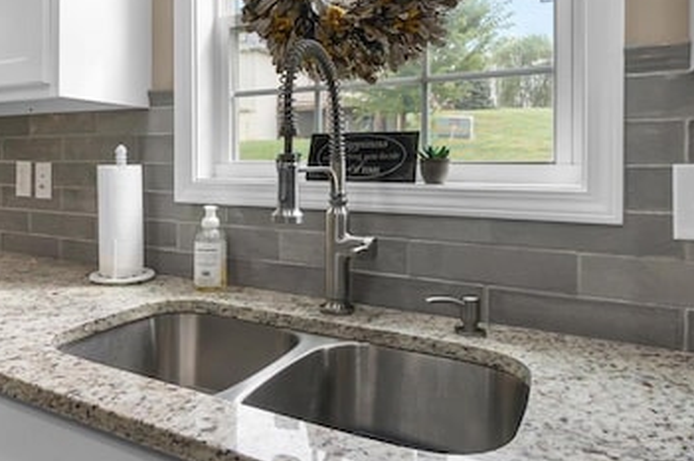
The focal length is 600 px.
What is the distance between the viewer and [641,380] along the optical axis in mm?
988

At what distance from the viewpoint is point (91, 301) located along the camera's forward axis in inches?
52.5

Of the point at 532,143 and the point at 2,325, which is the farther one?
the point at 532,143

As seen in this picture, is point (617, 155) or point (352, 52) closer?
point (617, 155)

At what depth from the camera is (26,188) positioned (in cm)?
194

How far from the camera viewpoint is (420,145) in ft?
4.74

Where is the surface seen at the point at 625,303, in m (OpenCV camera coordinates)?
(0.49, 0.12, 1.17)

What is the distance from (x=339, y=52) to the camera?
4.59ft

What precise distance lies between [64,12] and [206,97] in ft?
1.41

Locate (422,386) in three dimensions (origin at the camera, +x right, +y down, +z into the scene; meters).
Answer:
(0.13, 0.28, 1.16)

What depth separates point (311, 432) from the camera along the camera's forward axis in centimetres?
77

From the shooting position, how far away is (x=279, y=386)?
108cm

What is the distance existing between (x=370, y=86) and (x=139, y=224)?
71cm

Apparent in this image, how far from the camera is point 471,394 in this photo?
1125mm

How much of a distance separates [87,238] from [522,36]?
1.37m

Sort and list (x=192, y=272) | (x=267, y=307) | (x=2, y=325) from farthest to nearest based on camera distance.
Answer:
(x=192, y=272)
(x=267, y=307)
(x=2, y=325)

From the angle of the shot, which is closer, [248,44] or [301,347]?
[301,347]

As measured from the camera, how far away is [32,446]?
890mm

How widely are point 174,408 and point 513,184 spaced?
845mm

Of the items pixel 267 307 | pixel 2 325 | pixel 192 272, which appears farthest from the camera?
pixel 192 272

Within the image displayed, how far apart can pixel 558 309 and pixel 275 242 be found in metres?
0.66

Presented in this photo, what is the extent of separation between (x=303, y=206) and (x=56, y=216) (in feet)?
3.12

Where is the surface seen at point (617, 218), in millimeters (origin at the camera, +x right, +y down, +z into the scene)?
(481, -27, 1159)
